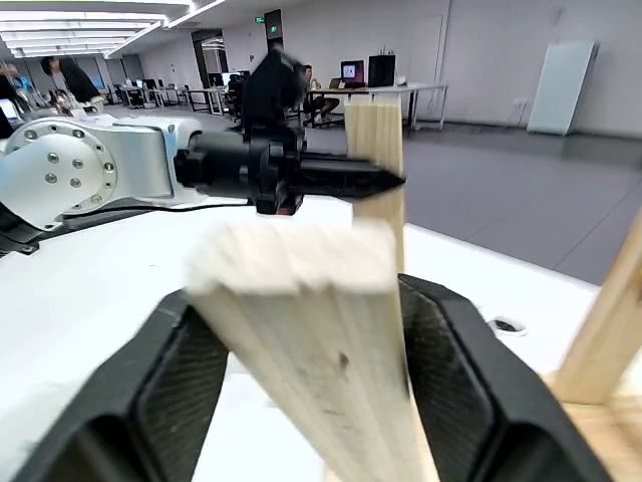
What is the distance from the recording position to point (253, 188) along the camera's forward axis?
215 millimetres

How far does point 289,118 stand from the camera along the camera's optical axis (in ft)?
0.72

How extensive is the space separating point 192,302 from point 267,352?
0.82 inches

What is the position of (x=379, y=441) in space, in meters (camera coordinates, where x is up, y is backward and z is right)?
(-0.056, -0.095, 0.019)

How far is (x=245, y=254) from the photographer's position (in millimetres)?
65

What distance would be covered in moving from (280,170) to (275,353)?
161 mm

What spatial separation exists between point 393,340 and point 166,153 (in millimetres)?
232

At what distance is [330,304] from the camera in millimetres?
61

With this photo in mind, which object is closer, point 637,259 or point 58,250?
point 637,259

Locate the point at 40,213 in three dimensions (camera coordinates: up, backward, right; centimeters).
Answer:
(3.4, -22.2, -20.5)

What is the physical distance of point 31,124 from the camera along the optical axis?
208 millimetres

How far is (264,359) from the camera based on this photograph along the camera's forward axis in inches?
2.90

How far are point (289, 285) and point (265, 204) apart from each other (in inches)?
6.48

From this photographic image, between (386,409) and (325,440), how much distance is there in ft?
0.09

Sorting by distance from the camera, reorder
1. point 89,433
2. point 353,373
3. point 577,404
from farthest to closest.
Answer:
point 577,404 > point 353,373 > point 89,433

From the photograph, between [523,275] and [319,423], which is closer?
[319,423]

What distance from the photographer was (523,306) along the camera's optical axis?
35.7cm

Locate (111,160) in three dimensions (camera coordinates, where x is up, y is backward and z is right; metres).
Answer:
(0.075, -0.229, -0.156)

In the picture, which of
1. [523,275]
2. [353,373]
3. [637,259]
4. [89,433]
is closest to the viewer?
[89,433]

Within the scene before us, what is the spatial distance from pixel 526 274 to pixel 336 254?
0.44 metres

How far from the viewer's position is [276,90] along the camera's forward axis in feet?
0.69

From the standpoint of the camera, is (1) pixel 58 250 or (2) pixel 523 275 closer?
(2) pixel 523 275

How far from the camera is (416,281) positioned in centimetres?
8.0
